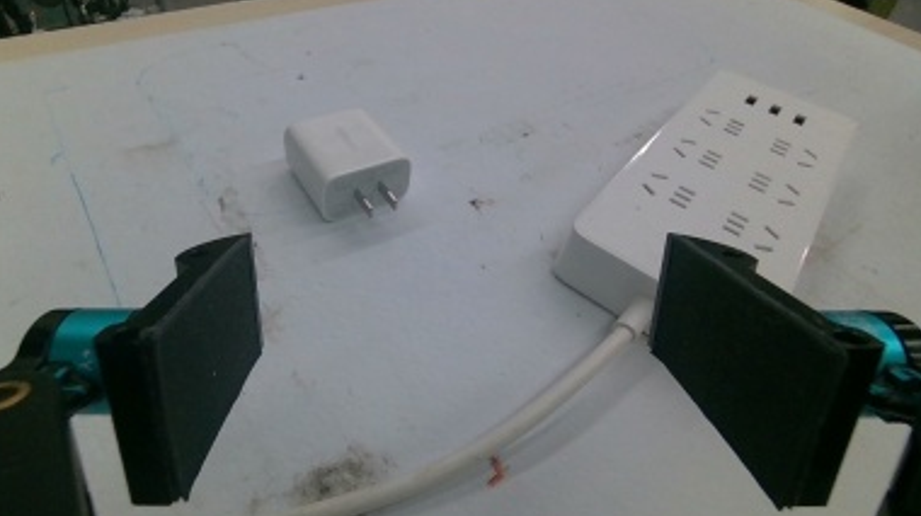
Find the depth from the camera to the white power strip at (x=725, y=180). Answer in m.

~0.259m

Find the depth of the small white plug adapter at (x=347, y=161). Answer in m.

~0.246m

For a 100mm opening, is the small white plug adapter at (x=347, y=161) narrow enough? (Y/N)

Y

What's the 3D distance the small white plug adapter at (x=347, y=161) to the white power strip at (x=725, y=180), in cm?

~18.6cm

